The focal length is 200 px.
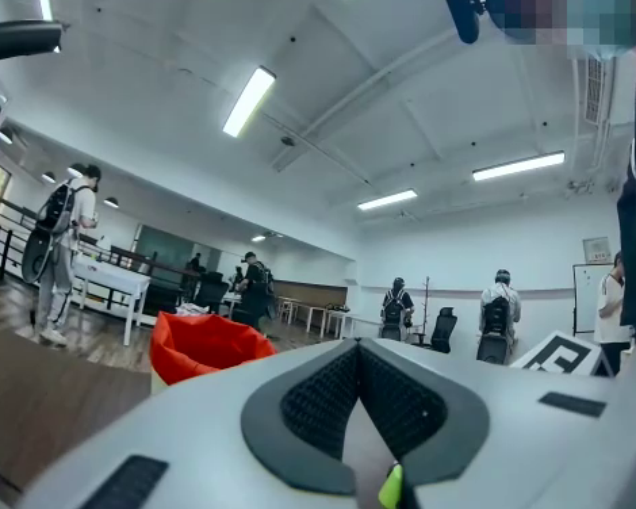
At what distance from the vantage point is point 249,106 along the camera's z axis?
189.2cm

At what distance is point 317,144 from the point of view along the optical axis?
120.67 inches

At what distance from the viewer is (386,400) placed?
0.258 ft

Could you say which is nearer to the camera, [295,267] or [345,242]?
[345,242]

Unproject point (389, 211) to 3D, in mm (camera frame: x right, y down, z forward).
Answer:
(1631, -986, 4448)

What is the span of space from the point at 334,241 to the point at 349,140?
243.6 cm

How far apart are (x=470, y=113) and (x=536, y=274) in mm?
2724

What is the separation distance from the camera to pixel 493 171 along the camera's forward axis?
6.107ft

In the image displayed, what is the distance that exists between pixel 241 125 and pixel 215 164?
5.035 feet

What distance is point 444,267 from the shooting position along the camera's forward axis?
3.493 m

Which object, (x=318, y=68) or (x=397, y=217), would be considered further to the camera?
(x=397, y=217)

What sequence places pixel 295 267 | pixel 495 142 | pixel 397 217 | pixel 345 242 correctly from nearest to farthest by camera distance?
pixel 495 142, pixel 397 217, pixel 345 242, pixel 295 267

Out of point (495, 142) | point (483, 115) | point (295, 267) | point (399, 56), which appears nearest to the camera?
point (399, 56)

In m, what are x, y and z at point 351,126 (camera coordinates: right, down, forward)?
(0.453, -1.931, 2.708)

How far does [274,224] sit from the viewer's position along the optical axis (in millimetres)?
4079

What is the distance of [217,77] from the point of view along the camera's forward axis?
2.267m

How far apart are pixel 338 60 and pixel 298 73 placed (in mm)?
575

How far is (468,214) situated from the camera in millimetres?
3282

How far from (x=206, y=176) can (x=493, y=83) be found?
447.9 cm

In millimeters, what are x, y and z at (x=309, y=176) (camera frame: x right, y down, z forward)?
(-213, -1636, 4140)

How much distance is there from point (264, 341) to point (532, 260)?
4.019m

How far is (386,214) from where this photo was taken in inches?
178.30

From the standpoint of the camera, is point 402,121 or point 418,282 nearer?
point 402,121
